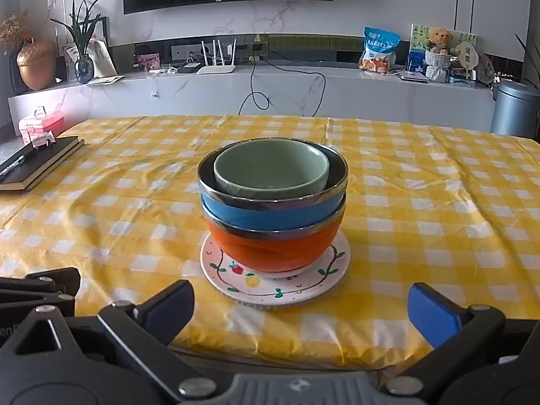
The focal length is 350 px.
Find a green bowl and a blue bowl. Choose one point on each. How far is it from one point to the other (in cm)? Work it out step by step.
Green bowl: at (269, 167), depth ≈ 33.8 cm
Blue bowl: at (311, 214), depth ≈ 26.9 cm
Difference across the image ≈ 5.7 cm
Depth difference = 33.8 − 26.9 = 6.9 cm
Total distance = √(difference across the image² + depth difference²) = √(5.7² + 6.9²) = 8.9 cm
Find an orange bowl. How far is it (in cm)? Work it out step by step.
Location: (272, 250)
Opposite edges: (215, 240), (335, 236)
Apparent size = √((335 − 215)² + (240 − 236)²) = 120 px
Actual size ≈ 10.2 cm
Depth = focal length × actual size ÷ apparent size = 350 × 10.2 ÷ 120 = 29.7 cm
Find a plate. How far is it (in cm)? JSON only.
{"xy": [233, 280], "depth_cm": 32.2}
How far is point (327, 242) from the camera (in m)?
0.299
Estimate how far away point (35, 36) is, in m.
1.836
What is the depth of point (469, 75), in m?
1.749
